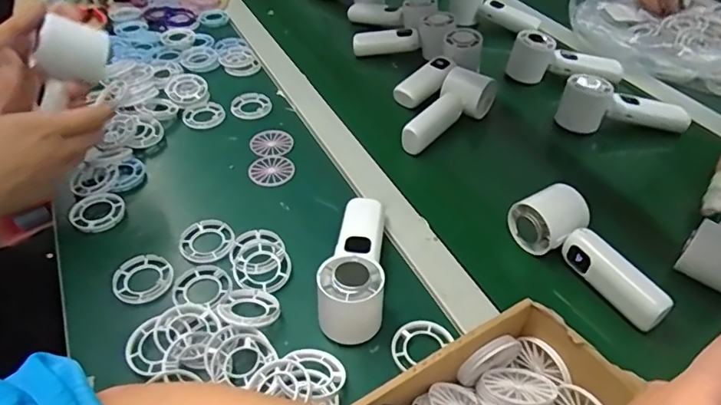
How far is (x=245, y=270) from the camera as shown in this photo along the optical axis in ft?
1.588

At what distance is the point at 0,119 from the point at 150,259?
0.172 metres

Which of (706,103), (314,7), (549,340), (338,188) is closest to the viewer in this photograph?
(549,340)

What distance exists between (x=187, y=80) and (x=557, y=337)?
1.879 feet

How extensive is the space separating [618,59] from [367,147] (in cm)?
39.6

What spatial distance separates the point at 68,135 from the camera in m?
0.481

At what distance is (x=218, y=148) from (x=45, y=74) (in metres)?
0.201

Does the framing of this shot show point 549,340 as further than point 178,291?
No

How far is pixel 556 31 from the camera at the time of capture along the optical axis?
84.2cm

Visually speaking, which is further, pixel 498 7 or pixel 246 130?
pixel 498 7

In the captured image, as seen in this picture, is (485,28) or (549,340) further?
(485,28)

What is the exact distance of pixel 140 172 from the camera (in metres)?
0.589

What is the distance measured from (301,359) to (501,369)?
0.154m

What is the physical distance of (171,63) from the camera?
29.87 inches

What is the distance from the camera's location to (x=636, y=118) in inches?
25.46

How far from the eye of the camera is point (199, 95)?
692 millimetres

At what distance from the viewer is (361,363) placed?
1.403ft

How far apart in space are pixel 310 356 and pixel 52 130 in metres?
0.307

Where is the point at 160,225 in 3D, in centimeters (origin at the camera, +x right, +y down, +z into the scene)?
(-20.9, 2.4, 54.7)

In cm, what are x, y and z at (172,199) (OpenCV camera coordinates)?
(-20.6, -0.3, 57.2)

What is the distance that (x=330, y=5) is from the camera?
0.960m

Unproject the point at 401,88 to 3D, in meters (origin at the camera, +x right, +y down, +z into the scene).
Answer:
(0.055, -0.154, 0.704)

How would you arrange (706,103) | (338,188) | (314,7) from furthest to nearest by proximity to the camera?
1. (314,7)
2. (706,103)
3. (338,188)
